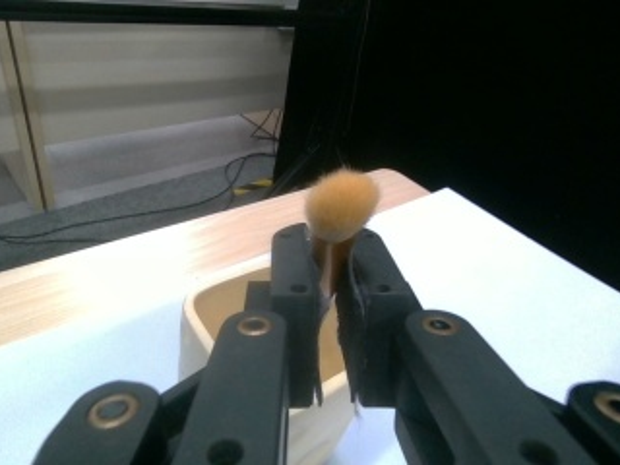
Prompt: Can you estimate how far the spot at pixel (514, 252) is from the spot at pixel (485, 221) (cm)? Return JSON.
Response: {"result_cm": 6.0}

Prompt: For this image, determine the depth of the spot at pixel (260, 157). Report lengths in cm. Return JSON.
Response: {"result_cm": 202.9}

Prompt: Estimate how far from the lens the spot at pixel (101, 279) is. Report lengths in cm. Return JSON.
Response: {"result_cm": 36.2}

